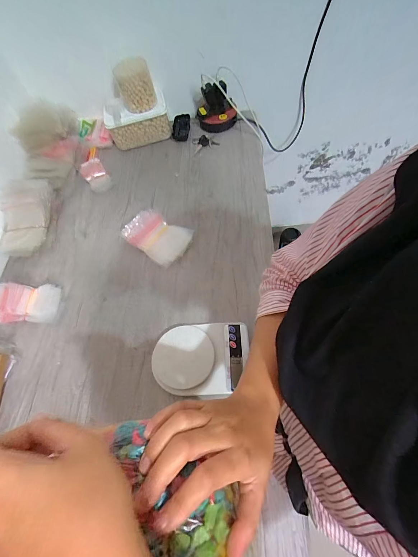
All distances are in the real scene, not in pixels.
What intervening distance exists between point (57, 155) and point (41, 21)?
0.300m

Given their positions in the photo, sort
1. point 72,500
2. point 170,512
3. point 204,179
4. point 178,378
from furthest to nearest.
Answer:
point 204,179
point 178,378
point 170,512
point 72,500

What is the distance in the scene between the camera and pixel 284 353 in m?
0.260

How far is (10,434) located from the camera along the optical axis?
17.3cm

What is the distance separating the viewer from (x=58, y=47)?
74.3 centimetres

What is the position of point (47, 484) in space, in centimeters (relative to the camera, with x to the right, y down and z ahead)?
(-7.9, 10.0, 13.2)

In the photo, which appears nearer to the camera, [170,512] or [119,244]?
[170,512]

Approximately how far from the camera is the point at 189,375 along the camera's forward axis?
0.483 meters

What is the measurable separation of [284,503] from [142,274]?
49.3cm

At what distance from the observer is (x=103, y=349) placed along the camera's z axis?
0.565 meters

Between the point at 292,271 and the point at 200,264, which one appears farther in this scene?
the point at 200,264

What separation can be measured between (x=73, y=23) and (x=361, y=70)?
813mm

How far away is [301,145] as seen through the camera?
1013mm

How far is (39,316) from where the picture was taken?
0.596 metres

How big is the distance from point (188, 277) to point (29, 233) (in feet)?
1.482

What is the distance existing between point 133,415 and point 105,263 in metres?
0.355

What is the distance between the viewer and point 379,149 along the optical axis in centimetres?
106.2

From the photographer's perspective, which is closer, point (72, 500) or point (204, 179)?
point (72, 500)

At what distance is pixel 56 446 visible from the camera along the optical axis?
15.9 centimetres

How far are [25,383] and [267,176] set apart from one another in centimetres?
106.7

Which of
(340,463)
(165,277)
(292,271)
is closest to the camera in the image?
(340,463)

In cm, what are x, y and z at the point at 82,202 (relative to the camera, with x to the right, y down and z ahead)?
(-37.0, -22.2, 79.3)

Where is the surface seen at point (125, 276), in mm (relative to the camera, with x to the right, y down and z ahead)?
(-195, -5, 632)
